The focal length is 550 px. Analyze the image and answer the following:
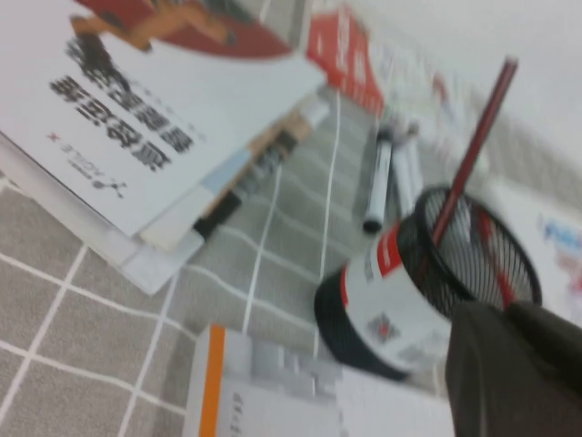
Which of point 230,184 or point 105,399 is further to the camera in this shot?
point 230,184

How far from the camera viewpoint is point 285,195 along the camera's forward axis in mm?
392

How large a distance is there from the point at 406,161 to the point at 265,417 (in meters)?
0.316

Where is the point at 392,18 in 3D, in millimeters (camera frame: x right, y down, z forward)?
(139, -270, 724)

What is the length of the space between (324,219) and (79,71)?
189 mm

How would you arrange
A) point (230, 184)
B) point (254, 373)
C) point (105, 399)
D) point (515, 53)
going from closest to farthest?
1. point (105, 399)
2. point (254, 373)
3. point (230, 184)
4. point (515, 53)

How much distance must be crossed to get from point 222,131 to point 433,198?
5.72 inches

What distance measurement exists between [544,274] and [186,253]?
0.371 m

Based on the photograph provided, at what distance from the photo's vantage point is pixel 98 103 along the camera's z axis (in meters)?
0.319

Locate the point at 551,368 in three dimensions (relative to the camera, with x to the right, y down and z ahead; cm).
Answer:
(4.1, 2.2, 8.5)

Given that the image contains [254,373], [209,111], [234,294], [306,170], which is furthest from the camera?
[306,170]

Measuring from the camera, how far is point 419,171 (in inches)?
19.90

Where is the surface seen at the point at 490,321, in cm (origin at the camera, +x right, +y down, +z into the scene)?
(3.7, 1.7, 10.1)

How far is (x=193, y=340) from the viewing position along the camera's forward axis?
281 mm

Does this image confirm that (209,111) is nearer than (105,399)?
No

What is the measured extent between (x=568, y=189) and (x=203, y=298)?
62.8 cm

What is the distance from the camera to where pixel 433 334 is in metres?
0.281

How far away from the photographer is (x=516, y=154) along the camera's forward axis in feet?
2.360

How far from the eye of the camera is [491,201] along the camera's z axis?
0.573 meters

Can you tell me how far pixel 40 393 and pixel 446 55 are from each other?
2.228 feet

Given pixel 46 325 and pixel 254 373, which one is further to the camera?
pixel 254 373

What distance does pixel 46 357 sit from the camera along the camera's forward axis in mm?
237

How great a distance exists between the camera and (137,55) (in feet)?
1.204
